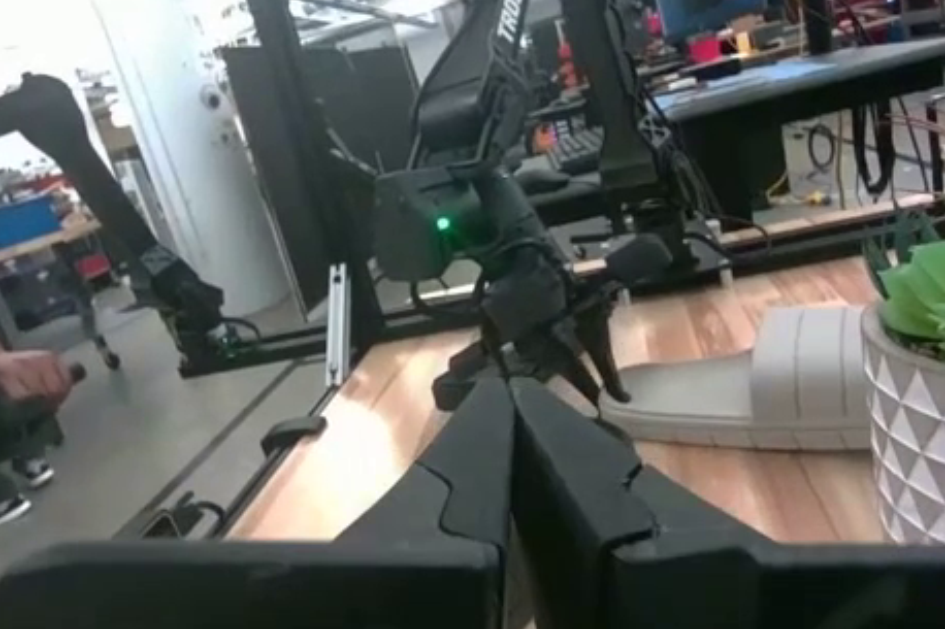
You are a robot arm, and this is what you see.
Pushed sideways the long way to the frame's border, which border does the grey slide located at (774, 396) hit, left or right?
left
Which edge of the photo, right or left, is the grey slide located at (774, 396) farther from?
left
